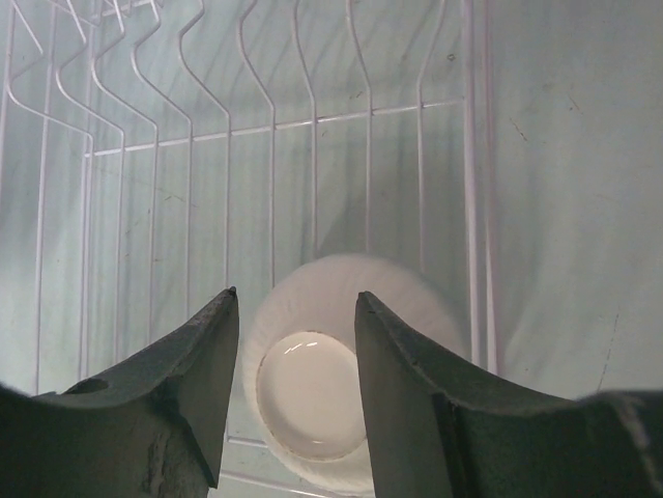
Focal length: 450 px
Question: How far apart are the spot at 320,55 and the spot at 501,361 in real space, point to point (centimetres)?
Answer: approx. 21.5 cm

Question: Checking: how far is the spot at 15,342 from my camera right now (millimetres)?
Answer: approx. 374 mm

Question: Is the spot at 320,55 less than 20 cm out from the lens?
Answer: nope

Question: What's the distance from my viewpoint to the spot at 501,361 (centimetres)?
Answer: approx. 24.2 cm

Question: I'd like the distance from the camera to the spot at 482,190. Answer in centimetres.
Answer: approx. 25.1 cm

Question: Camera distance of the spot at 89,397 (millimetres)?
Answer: approx. 63 mm

